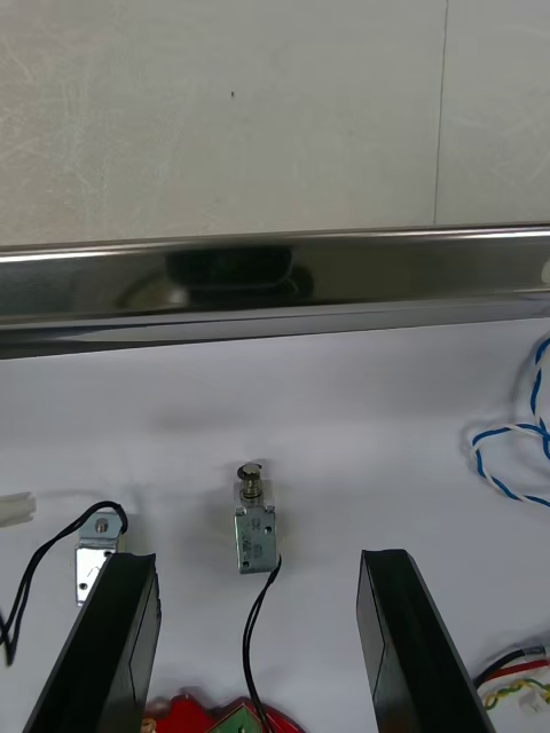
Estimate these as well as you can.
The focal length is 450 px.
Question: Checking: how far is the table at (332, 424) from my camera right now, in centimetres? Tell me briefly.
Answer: Close to 11.5 centimetres.

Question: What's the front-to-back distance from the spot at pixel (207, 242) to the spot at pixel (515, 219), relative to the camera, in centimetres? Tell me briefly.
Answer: About 3.4 centimetres further away.

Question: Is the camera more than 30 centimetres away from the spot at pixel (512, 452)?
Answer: nope

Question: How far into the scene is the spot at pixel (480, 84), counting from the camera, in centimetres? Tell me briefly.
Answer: Maybe 9.5 centimetres.

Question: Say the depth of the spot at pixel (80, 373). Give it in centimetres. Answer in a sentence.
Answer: That's 10.5 centimetres.

